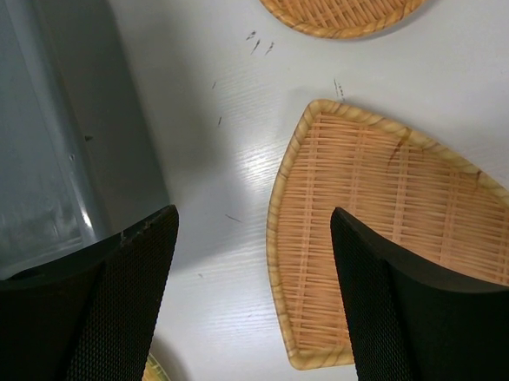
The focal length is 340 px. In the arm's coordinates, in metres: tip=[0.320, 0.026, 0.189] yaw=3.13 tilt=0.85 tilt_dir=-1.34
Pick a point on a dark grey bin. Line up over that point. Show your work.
Dark grey bin: at (51, 121)
Where the gripper would land: (309, 183)
Gap right in the picture ≈ -0.145 m
Gap up in the picture ≈ 0.047 m
Picture right, in the arm's axes = (cos(yaw), sin(yaw)) = (cos(3.13), sin(3.13)) = (-1.000, 0.012)
Picture up, in the arm's axes = (-sin(yaw), cos(yaw)) = (-0.012, -1.000)
Move = gap right × picture right + gap up × picture up = -0.145 × (-1.000, 0.012) + 0.047 × (-0.012, -1.000) = (0.144, -0.049) m
Goal = tip + move = (0.320, 0.026) + (0.144, -0.049) = (0.464, -0.023) m
Length of the move = √(0.144² + (-0.049)²) = 0.152 m
Already lined up (within 0.02 m)? 0.152 ≥ 0.02, so no
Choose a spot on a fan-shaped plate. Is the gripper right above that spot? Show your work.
Fan-shaped plate: at (398, 226)
Where the gripper would land: (309, 183)
Gap right in the picture ≈ 0.074 m
Gap up in the picture ≈ -0.034 m
Picture right, in the arm's axes = (cos(yaw), sin(yaw)) = (cos(3.13), sin(3.13)) = (-1.000, 0.012)
Picture up, in the arm's axes = (-sin(yaw), cos(yaw)) = (-0.012, -1.000)
Move = gap right × picture right + gap up × picture up = 0.074 × (-1.000, 0.012) + (-0.034) × (-0.012, -1.000) = (-0.074, 0.035) m
Goal = tip + move = (0.320, 0.026) + (-0.074, 0.035) = (0.246, 0.061) m
Length of the move = √((-0.074)² + 0.035²) = 0.082 m
Lined up (within 0.02 m)? 0.082 ≥ 0.02, so no
